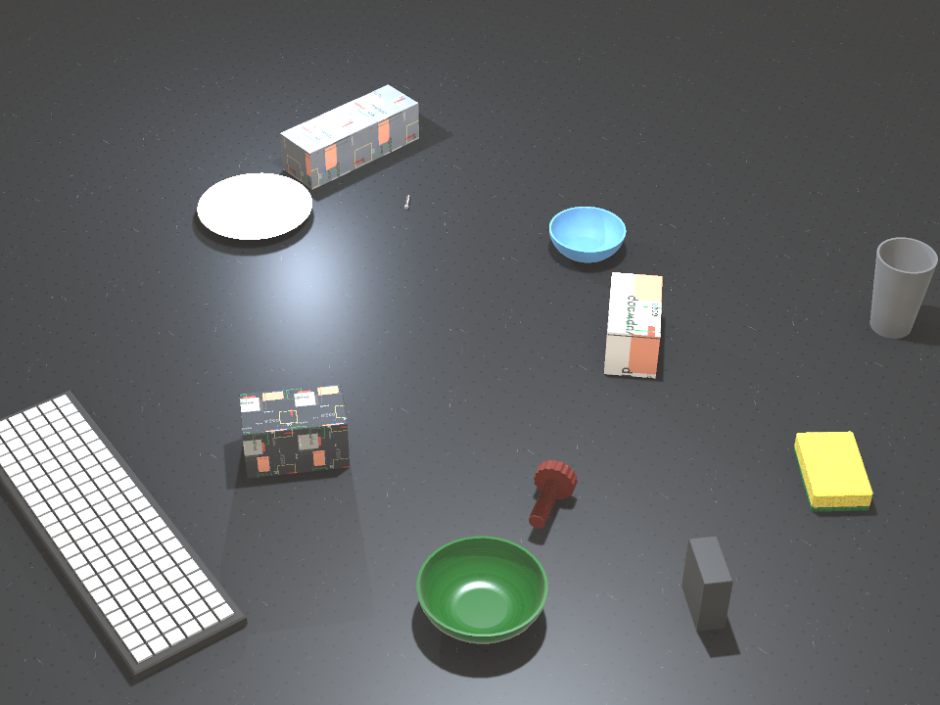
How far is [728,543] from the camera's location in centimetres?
175.9

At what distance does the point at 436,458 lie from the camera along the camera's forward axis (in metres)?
1.857

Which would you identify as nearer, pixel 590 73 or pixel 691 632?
pixel 691 632

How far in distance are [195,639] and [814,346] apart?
87.5cm

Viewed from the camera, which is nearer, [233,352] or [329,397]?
[329,397]

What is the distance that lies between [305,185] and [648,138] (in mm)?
523

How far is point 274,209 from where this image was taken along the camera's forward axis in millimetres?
2226

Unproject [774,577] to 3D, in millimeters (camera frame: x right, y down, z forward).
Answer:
(332, 245, 1723)

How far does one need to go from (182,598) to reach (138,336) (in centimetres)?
46.5

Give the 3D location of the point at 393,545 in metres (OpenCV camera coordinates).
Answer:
(-0.085, 0.214, 1.752)

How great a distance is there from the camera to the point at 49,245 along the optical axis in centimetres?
216.4

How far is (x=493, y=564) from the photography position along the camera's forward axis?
5.618 ft

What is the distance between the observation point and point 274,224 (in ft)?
7.212

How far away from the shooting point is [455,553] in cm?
170.7

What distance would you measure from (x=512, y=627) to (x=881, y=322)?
68.6 centimetres

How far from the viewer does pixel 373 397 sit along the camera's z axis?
1.937 metres

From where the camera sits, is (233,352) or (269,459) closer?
(269,459)
